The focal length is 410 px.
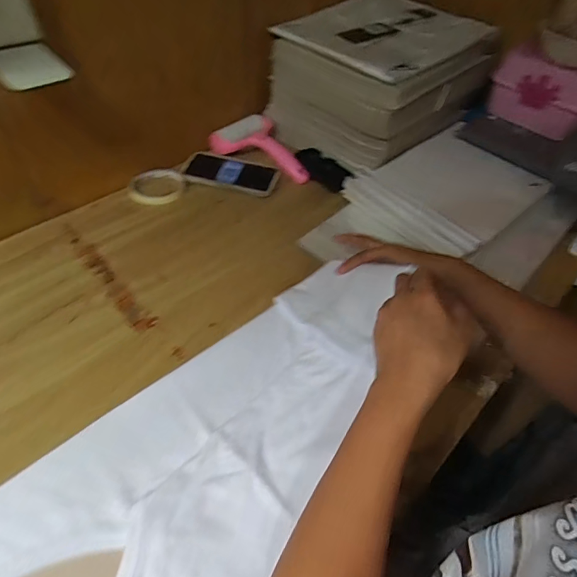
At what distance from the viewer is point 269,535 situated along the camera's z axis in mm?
360

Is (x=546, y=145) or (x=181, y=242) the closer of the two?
(x=181, y=242)

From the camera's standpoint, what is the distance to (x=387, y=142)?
666 mm

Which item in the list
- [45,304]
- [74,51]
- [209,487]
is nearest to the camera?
[209,487]

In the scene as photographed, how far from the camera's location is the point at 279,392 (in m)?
0.45

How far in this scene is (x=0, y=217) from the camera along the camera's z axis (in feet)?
1.85

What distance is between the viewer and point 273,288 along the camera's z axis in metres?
0.57

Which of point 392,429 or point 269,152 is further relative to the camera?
point 269,152

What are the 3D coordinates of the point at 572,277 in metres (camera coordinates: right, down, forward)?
(0.432, -0.017, 0.629)

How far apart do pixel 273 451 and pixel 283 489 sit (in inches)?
1.41

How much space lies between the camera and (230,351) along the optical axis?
47.9 cm

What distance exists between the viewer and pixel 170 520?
1.176 ft

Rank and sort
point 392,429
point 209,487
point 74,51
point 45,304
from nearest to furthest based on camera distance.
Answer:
point 392,429
point 209,487
point 45,304
point 74,51

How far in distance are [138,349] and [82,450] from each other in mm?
122

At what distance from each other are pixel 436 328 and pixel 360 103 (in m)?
0.47

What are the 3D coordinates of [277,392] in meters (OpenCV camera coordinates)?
(-0.012, 0.115, 0.449)

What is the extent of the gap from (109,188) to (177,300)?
267mm

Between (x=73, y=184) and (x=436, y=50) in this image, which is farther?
(x=436, y=50)

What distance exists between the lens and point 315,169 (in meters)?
0.72

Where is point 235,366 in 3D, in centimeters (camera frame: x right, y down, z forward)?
(-6.2, 9.0, 46.9)

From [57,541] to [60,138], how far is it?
493mm

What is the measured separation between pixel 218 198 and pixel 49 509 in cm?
47.4

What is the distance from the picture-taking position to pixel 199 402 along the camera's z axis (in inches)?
17.18
